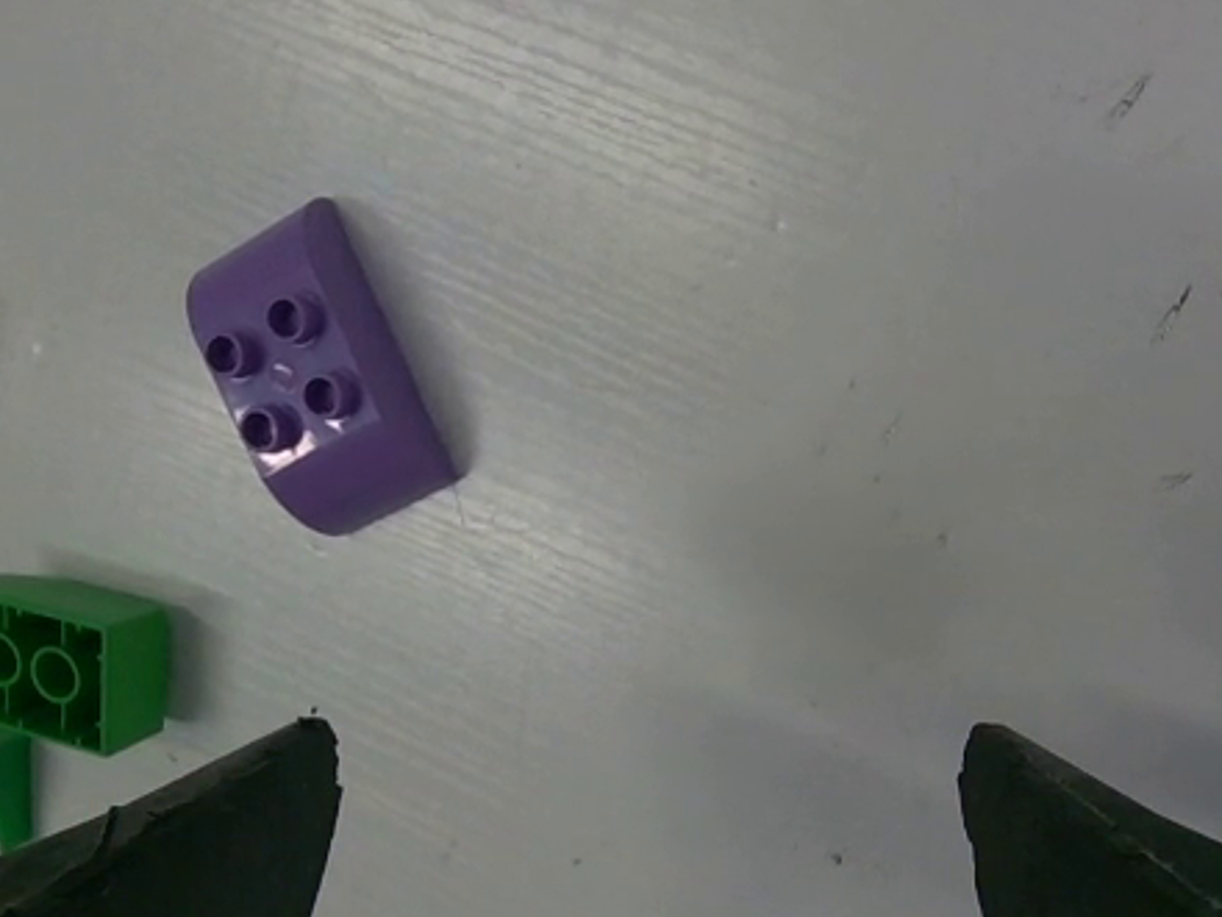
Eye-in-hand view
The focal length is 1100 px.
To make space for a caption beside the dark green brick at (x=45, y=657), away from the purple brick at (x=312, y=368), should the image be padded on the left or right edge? left
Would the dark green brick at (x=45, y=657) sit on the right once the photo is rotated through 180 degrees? yes
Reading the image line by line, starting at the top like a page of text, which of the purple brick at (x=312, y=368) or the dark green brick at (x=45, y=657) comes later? the dark green brick
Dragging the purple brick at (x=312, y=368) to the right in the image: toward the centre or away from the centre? toward the centre
